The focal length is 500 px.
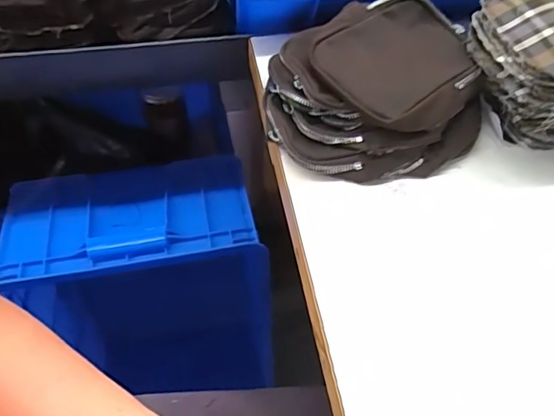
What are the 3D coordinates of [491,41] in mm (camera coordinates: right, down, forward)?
(184, -142, 434)

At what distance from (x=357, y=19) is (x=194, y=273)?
1.251ft

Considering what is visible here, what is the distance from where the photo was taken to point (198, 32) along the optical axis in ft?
1.825

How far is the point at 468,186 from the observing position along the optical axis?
0.442 meters

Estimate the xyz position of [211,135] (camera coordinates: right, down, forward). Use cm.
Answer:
(-12.7, -13.9, 99.5)

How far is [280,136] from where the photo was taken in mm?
444

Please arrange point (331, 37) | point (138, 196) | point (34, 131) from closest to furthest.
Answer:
1. point (331, 37)
2. point (138, 196)
3. point (34, 131)

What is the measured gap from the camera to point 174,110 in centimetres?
99.6

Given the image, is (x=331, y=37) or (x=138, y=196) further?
(x=138, y=196)

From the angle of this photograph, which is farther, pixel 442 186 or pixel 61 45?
pixel 61 45

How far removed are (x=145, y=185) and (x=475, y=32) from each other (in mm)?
498

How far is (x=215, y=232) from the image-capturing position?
684 mm

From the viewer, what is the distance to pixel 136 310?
68.9 centimetres

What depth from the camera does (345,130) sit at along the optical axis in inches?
17.34

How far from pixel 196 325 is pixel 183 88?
0.471 meters

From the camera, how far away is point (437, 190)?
1.436ft

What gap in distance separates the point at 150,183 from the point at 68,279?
0.193 m

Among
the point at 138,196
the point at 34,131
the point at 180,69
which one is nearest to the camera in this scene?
the point at 180,69

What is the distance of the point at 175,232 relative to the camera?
0.679 metres

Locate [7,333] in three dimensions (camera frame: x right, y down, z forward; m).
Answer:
(-0.159, 0.074, 0.294)

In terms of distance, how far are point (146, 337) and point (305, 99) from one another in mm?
442

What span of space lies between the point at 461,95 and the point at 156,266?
0.421 metres

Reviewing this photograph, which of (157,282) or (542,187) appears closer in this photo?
(542,187)
